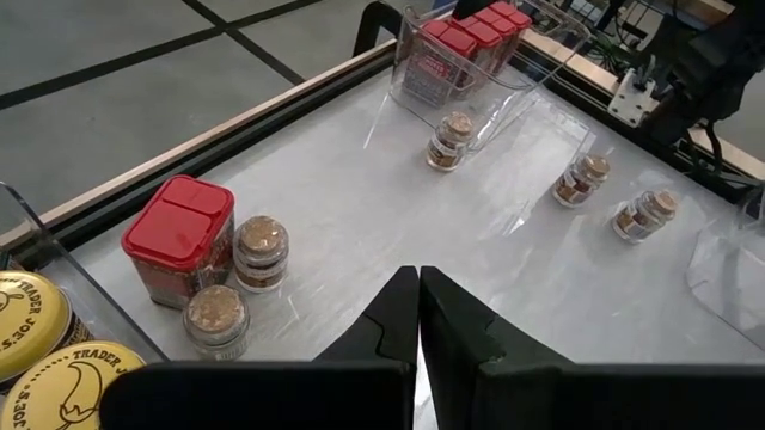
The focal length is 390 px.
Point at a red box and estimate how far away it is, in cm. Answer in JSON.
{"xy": [179, 239], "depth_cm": 23.6}
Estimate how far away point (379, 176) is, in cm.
42.2
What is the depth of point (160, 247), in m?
0.231
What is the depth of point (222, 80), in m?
1.700
